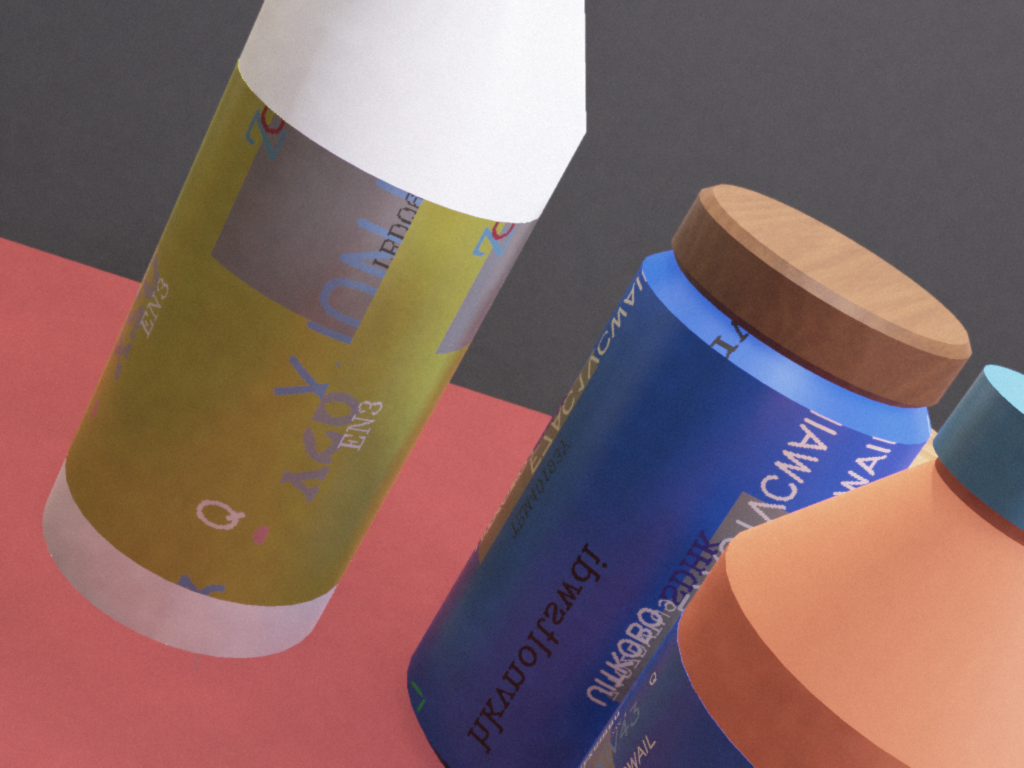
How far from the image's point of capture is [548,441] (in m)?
0.29

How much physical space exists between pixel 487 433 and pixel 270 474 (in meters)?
0.19

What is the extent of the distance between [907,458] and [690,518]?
0.146ft

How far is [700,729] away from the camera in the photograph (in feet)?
0.66

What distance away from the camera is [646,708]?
216 millimetres

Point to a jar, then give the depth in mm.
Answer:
[676, 465], 263 mm

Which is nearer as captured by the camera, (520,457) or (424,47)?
(424,47)

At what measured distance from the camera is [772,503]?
262 millimetres

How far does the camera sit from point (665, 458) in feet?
0.87

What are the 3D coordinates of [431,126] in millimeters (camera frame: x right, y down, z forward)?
(-14, -46, 250)

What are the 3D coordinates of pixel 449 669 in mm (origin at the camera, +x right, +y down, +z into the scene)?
(-13, 61, 299)

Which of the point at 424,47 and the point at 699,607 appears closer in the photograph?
the point at 699,607

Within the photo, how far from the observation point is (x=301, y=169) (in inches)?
10.07

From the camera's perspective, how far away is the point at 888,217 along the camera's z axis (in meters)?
0.85

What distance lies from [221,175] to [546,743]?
13.1 centimetres

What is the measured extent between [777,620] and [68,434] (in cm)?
20.9

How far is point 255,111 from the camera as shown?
26.1 centimetres

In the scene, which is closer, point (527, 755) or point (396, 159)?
point (396, 159)
